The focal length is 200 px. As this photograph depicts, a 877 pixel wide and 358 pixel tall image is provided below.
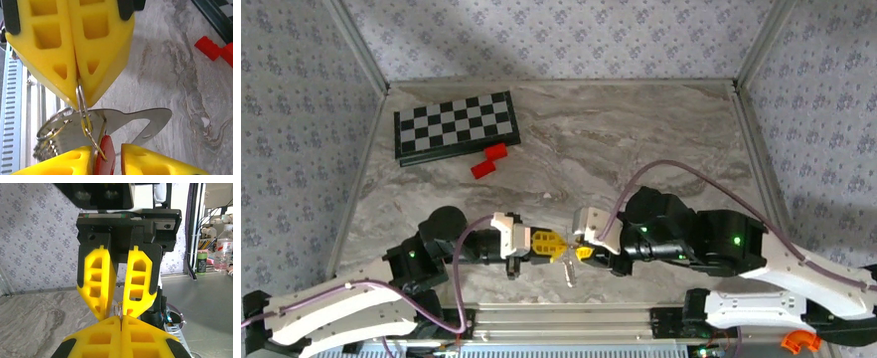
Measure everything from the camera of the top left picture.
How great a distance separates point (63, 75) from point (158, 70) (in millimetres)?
426

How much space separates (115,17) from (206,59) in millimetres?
501

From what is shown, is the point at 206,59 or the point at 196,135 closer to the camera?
the point at 196,135

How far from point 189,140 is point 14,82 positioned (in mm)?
388

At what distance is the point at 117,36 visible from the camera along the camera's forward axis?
76 mm

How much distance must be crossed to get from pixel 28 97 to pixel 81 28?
0.375 metres

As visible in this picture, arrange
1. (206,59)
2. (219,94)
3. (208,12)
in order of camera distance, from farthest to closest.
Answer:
(208,12) > (206,59) > (219,94)

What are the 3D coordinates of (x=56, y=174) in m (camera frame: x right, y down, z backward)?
(-0.022, 0.032, -0.073)

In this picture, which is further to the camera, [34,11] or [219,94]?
[219,94]

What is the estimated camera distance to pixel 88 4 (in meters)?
0.081

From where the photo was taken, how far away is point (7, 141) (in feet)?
1.199

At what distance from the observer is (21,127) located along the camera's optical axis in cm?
37.9

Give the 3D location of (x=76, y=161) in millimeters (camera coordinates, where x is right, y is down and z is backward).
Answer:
(-15, 28, -74)

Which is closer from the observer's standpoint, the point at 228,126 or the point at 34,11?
the point at 34,11

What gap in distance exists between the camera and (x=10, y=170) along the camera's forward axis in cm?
34.5

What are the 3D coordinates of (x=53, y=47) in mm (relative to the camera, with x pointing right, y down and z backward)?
(-28, -17, -85)

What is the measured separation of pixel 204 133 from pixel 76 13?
1.398 feet

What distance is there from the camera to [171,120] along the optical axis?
1.418 feet

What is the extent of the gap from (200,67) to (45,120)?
387 mm

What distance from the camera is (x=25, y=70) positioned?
17.00 inches

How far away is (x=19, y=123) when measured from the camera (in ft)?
1.253

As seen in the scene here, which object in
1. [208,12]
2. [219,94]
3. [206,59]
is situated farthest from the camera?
[208,12]

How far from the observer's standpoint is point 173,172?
70 millimetres
